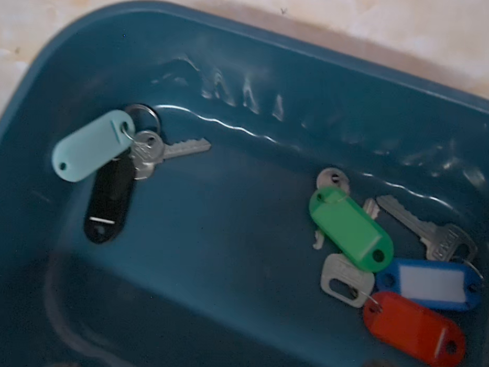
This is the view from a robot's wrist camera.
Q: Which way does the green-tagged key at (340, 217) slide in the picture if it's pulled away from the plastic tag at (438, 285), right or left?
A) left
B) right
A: A) left
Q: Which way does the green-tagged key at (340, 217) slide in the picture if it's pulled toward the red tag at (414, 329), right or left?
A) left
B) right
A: B) right
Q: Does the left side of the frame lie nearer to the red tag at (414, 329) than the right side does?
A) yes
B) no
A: B) no
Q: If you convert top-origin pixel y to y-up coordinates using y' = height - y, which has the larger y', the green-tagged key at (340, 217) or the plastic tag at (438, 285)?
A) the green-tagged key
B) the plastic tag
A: A) the green-tagged key
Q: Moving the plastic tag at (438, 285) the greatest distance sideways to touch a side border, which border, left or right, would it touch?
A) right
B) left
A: B) left
